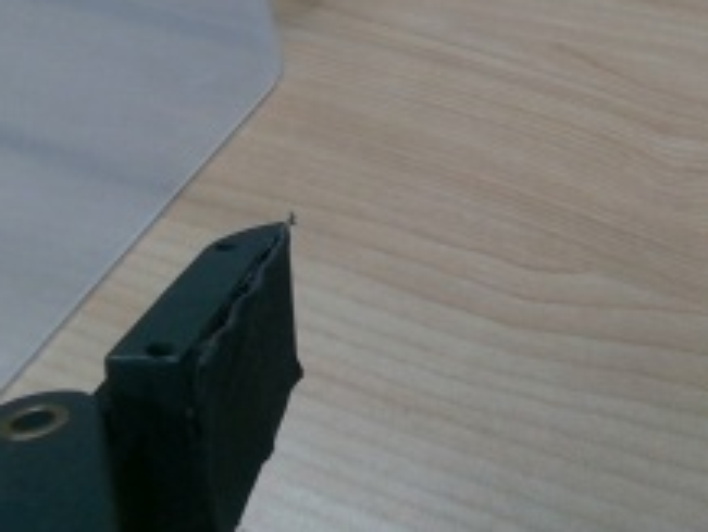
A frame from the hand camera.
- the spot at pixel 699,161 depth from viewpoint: 0.200 m.
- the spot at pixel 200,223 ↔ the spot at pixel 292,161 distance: 0.034 m.
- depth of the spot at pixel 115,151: 0.194 m.
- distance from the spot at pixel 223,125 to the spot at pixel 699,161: 0.147 m.
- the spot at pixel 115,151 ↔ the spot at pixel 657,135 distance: 0.157 m.
